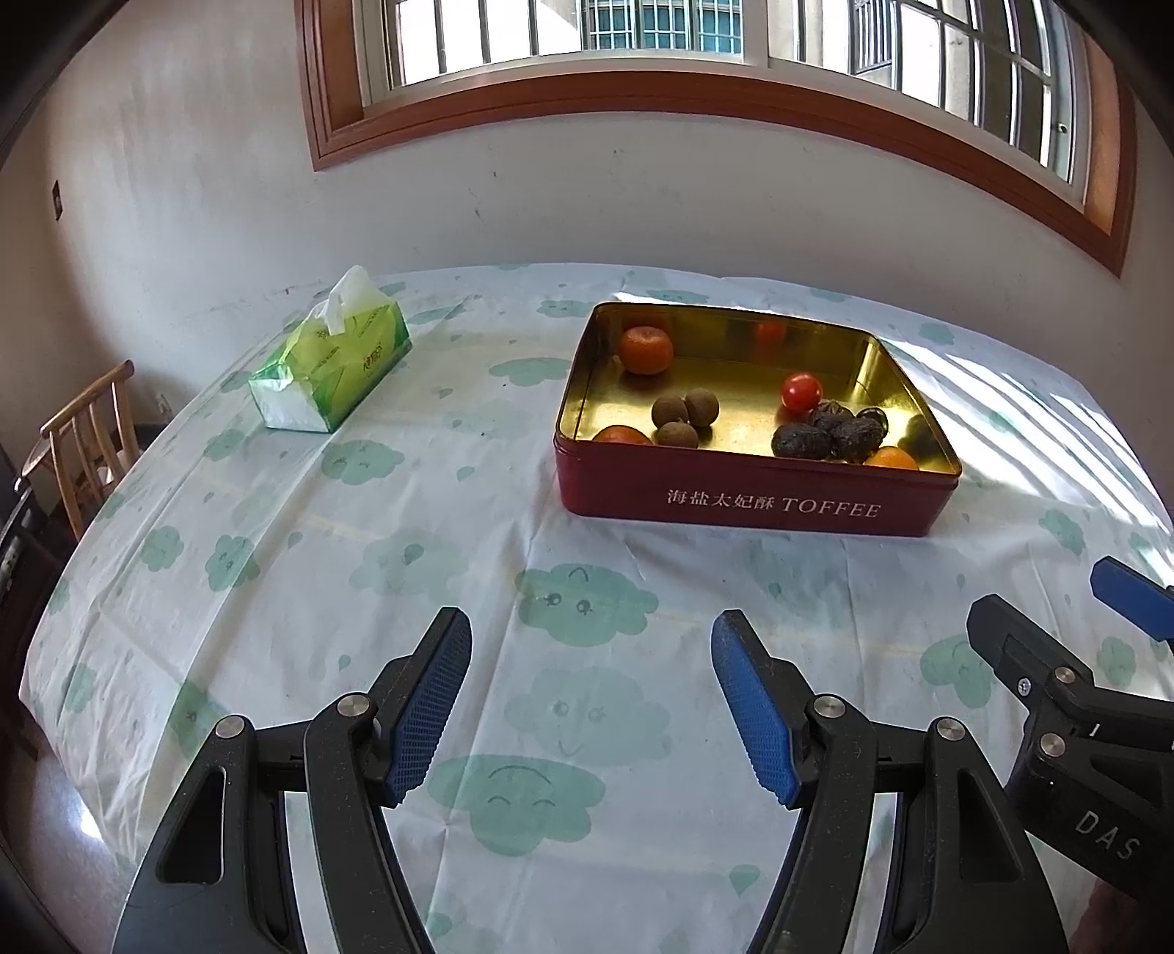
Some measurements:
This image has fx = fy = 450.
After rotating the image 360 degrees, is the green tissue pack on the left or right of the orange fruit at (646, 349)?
left

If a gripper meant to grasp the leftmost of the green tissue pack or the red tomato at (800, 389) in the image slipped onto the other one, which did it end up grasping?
the red tomato

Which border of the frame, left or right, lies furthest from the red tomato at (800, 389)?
left

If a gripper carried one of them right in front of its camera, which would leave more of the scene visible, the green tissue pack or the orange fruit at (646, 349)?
the orange fruit

